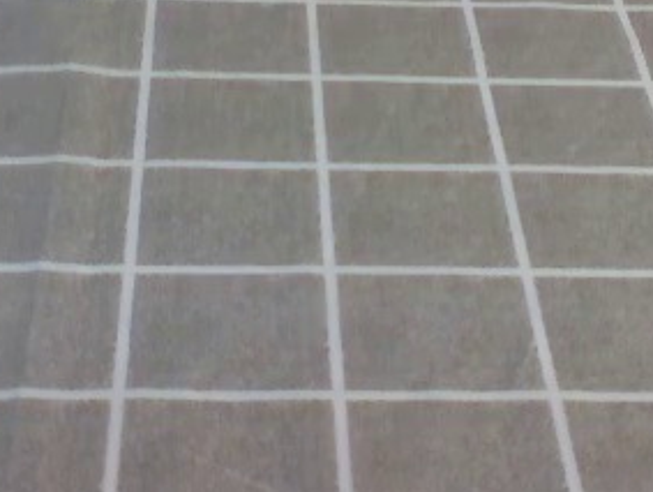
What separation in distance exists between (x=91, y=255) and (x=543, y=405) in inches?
4.51

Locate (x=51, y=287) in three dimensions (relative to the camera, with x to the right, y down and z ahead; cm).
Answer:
(-6.5, 1.0, 33.4)

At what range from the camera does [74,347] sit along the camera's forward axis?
321 mm

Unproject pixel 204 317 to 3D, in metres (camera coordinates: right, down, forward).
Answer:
(-0.029, 0.017, 0.332)

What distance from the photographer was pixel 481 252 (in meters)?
0.359

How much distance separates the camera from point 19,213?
0.350 metres

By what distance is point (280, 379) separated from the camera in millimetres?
321

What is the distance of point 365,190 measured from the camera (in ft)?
1.215

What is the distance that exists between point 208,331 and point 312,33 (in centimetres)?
12.4

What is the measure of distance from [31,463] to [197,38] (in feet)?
0.516

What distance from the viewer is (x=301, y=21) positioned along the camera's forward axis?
42.1 centimetres

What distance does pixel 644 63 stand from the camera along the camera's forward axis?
42.7 cm

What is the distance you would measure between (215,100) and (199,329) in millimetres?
87

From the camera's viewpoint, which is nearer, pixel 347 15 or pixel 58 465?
pixel 58 465

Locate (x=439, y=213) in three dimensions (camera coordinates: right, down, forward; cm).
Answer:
(3.0, -0.8, 36.7)

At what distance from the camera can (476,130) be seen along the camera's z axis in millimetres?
394

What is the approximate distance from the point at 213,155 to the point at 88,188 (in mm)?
35

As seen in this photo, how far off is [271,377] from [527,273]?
0.248 ft

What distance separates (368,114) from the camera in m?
0.393
